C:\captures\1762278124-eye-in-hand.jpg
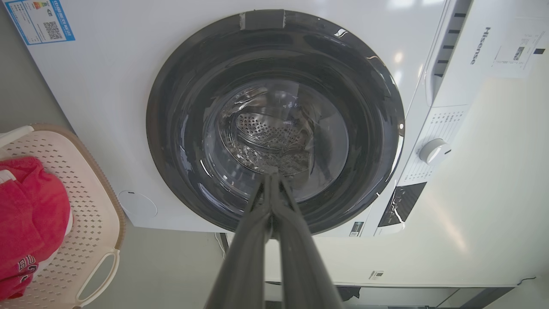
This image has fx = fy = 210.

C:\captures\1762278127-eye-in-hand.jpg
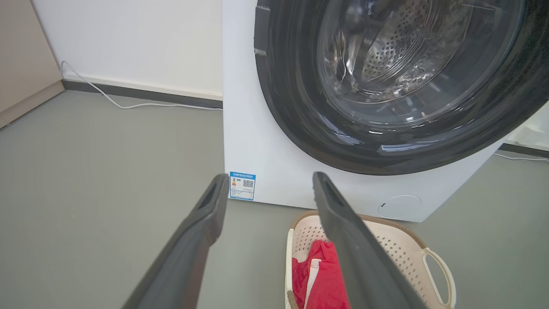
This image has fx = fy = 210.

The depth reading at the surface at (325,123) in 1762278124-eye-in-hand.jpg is 40.6 centimetres.
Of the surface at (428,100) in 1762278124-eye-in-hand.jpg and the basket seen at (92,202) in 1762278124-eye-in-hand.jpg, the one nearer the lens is the surface at (428,100) in 1762278124-eye-in-hand.jpg.
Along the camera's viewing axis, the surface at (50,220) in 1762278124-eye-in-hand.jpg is 36.0 centimetres out.
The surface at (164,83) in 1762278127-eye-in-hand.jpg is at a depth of 108.6 centimetres.
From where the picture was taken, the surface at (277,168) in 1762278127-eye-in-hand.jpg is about 50.4 centimetres away.
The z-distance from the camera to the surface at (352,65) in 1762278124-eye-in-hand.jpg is 31.0 centimetres.
